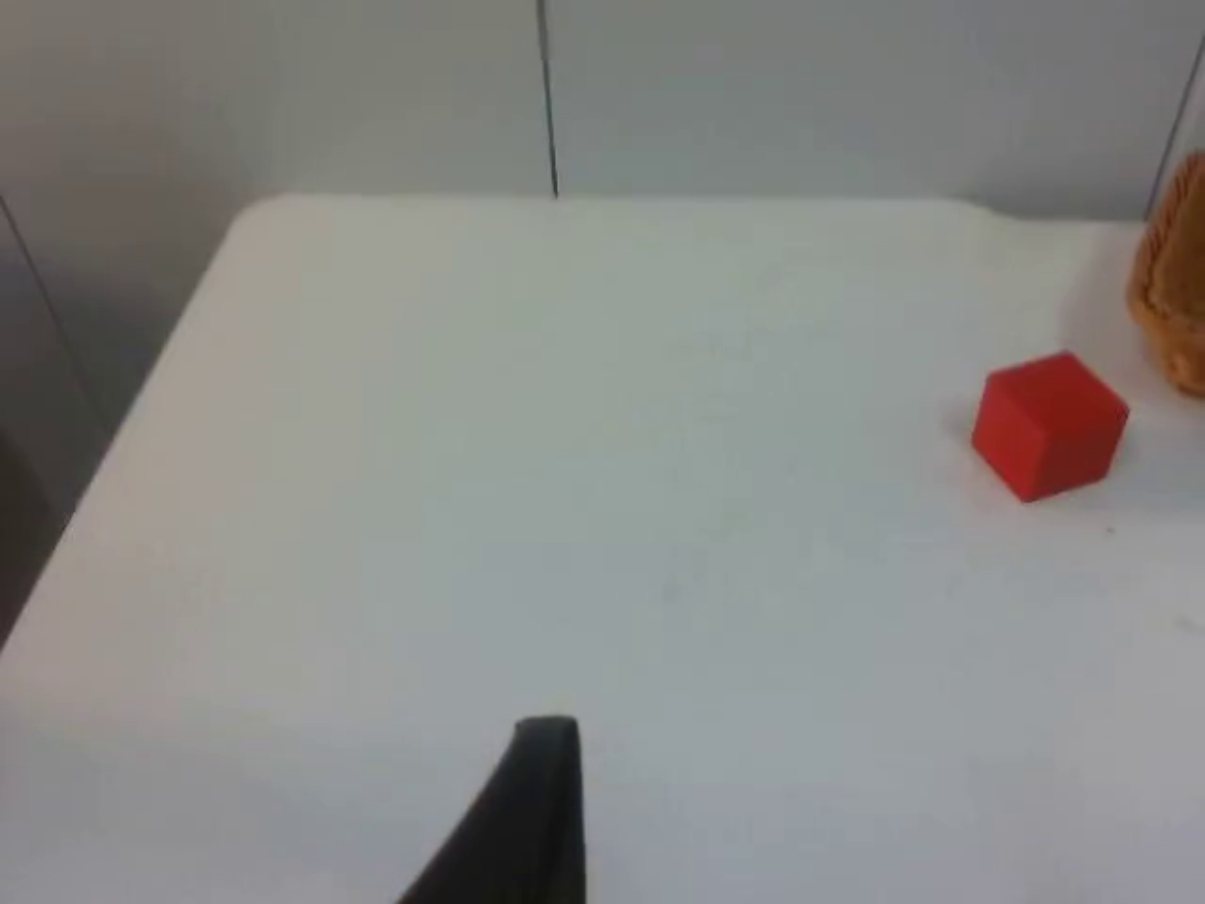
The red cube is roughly 7.5 cm across.
